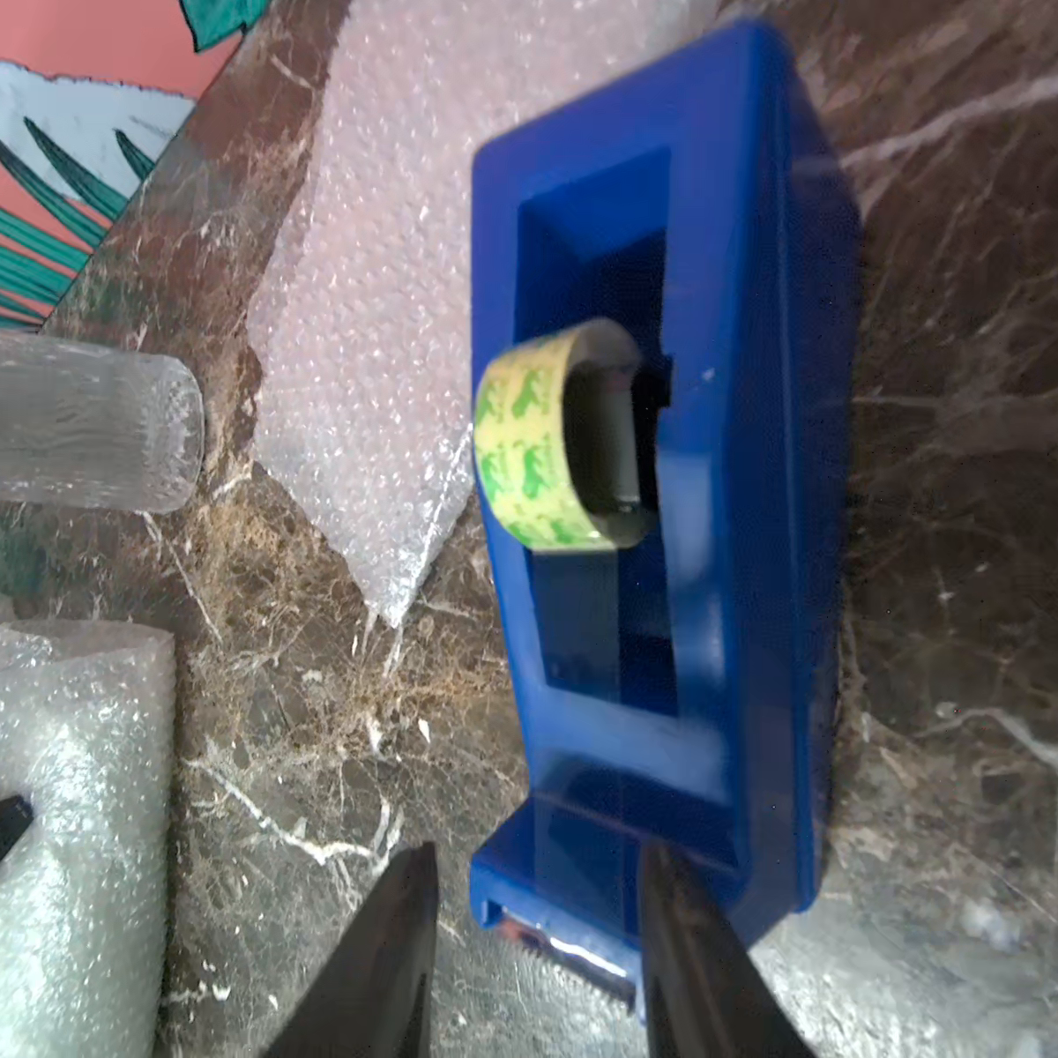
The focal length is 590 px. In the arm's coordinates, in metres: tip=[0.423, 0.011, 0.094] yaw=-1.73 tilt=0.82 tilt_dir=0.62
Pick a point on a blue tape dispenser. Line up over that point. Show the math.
Blue tape dispenser: at (696, 460)
Spot straight below the gripper: (603, 834)
Gap right in the image ≈ 0.026 m
Gap up in the image ≈ 0.061 m
Image right, in the arm's axes = (cos(yaw), sin(yaw)) = (cos(-1.73), sin(-1.73)) = (-0.159, -0.987)
Image up, in the arm's axes = (-sin(yaw), cos(yaw)) = (0.987, -0.159)
Move = gap right × image right + gap up × image up = 0.026 × (-0.159, -0.987) + 0.061 × (0.987, -0.159) = (0.056, -0.035) m
Target = tip + move = (0.423, 0.011) + (0.056, -0.035) = (0.479, -0.024) m
Distance to move = √(0.056² + (-0.035)²) = 0.066 m
Already lined up (within 0.02 m)? 0.066 ≥ 0.02, so no
